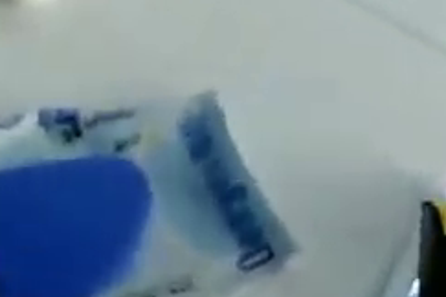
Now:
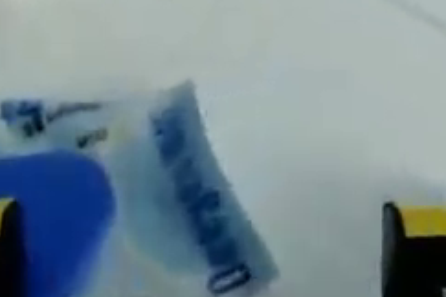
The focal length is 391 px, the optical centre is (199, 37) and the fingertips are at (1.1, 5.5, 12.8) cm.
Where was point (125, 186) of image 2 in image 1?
[162, 184]
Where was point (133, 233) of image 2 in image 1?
[171, 223]
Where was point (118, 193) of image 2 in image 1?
[155, 190]
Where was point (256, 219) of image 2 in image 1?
[277, 207]
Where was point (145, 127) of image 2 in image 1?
[175, 132]
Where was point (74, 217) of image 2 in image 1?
[114, 211]
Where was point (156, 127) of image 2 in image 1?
[184, 131]
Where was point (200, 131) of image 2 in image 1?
[226, 135]
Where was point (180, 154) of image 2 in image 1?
[209, 156]
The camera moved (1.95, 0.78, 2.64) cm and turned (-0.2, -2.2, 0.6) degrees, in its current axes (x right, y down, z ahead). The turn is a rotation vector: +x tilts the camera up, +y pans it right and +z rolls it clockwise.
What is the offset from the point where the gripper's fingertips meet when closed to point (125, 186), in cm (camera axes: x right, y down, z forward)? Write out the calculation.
Same point in image 1: (162, 184)
Lens distortion: large, but it has little effect on this depth
Corrected for the turn = (162, 184) rotated by (0.2, 2.2, -0.6) degrees = (179, 182)
Shift in x = 179 - 125 = 54 px
Pixels from centre = 179 - 199 = -20 px
Depth = (focal length * move right - pixels from centre * move ahead) / shift = (391 * 1.95 - (-20) * 2.64) / 54 = (762.45 - (-52.8)) / 54 = 815.25 / 54 = 15.1 cm
Right of the camera ~ -3.1 cm
Down from the camera ~ 6.2 cm
From the fingertips = (right, down, depth) - fingertips = (-3.1, 6.2, 15.1) - (1.1, 5.5, 12.8) = (-4.2, 0.7, 2.3) cm
If I closed now, would that point be between the fingertips? no
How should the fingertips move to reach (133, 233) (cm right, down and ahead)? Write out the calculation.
Same point in image 1: (171, 223)
Lens distortion: too large to triangulate
Depth by eye ~ 13.5 cm
Right of the camera ~ -2.6 cm
Down from the camera ~ 7.6 cm
From the fingertips = (right, down, depth) - fingertips = (-2.6, 7.6, 13.5) - (1.1, 5.5, 12.8) = (-3.7, 2.1, 0.7) cm
If I closed now, would that point be between the fingertips? no
